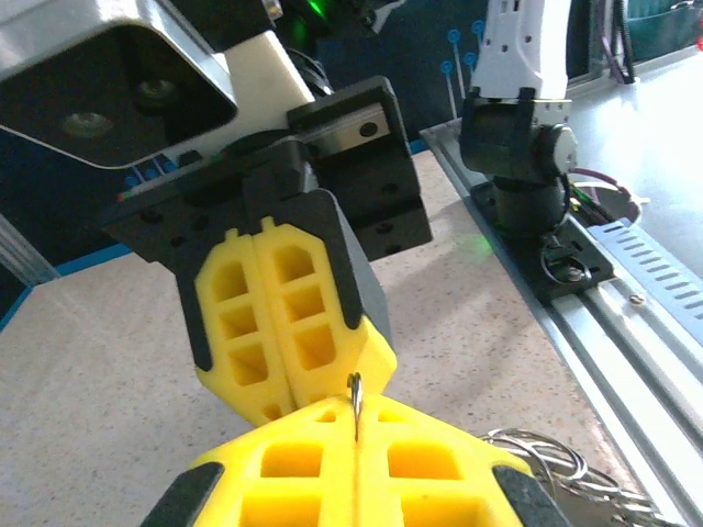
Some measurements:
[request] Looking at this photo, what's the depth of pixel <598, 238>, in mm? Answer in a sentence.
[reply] In this image, the depth of pixel <598, 238> is roughly 406 millimeters.
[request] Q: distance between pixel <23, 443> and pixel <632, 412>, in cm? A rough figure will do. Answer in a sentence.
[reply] The Euclidean distance from pixel <23, 443> to pixel <632, 412> measures 56 centimeters.
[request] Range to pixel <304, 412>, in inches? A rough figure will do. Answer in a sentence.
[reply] In this image, the depth of pixel <304, 412> is roughly 3 inches.
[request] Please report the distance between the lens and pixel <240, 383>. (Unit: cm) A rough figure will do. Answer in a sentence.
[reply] In this image, the depth of pixel <240, 383> is roughly 11 centimeters.
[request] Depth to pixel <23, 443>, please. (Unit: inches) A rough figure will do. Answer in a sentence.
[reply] Seen from the camera, pixel <23, 443> lies at a depth of 18 inches.
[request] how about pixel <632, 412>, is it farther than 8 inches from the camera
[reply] Yes.
